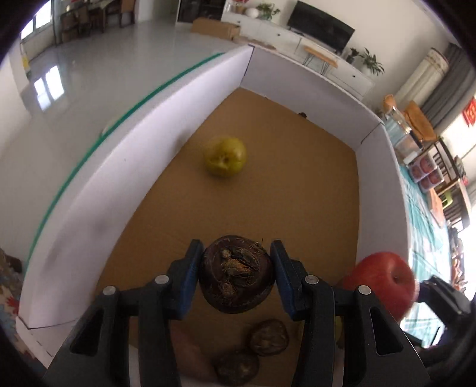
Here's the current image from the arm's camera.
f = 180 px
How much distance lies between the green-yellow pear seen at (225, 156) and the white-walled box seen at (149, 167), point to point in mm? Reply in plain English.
The green-yellow pear and the white-walled box are 78 millimeters apart.
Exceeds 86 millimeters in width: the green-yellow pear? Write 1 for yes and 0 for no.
0
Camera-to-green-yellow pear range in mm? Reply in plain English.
Looking through the camera, the green-yellow pear is about 187 millimeters away.
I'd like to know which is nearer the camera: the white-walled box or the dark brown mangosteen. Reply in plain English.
Between the white-walled box and the dark brown mangosteen, the one that comes first in depth is the dark brown mangosteen.
